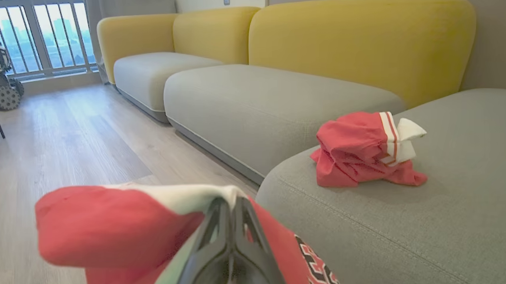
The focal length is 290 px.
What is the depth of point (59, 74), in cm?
324.2
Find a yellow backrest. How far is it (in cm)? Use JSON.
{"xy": [388, 42], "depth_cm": 110.8}
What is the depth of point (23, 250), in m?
0.914
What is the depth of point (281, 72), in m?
1.396
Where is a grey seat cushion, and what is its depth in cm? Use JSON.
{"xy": [469, 257], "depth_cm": 34.8}
